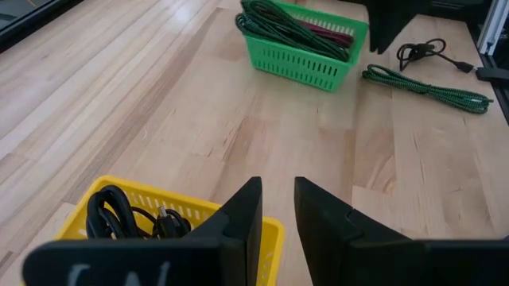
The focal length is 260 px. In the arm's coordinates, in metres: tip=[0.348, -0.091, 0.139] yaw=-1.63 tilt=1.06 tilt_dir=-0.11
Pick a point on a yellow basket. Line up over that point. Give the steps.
Yellow basket: at (147, 197)
Spot straight below the gripper: (255, 277)
Error right in the picture ≈ -0.089 m
Error up in the picture ≈ 0.045 m
Picture right, in the arm's axes = (cos(yaw), sin(yaw)) = (cos(-1.63), sin(-1.63)) = (-0.059, -0.998)
Picture up, in the arm's axes = (-sin(yaw), cos(yaw)) = (0.998, -0.059)
Move = error right × picture right + error up × picture up = -0.089 × (-0.059, -0.998) + 0.045 × (0.998, -0.059) = (0.050, 0.086) m
Goal = tip + move = (0.348, -0.091) + (0.050, 0.086) = (0.398, -0.005) m
Distance to move = √(0.050² + 0.086²) = 0.099 m
Lined up before moving (within 0.02 m)? 0.099 ≥ 0.02, so no
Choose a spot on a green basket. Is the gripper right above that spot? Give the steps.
Green basket: at (308, 67)
Spot straight below the gripper: (255, 277)
Error right in the picture ≈ 0.066 m
Error up in the picture ≈ 0.244 m
Picture right, in the arm's axes = (cos(yaw), sin(yaw)) = (cos(-1.63), sin(-1.63)) = (-0.059, -0.998)
Picture up, in the arm's axes = (-sin(yaw), cos(yaw)) = (0.998, -0.059)
Move = error right × picture right + error up × picture up = 0.066 × (-0.059, -0.998) + 0.244 × (0.998, -0.059) = (0.240, -0.080) m
Goal = tip + move = (0.348, -0.091) + (0.240, -0.080) = (0.588, -0.171) m
Distance to move = √(0.240² + (-0.080)²) = 0.253 m
Lined up (within 0.02 m)? 0.253 ≥ 0.02, so no
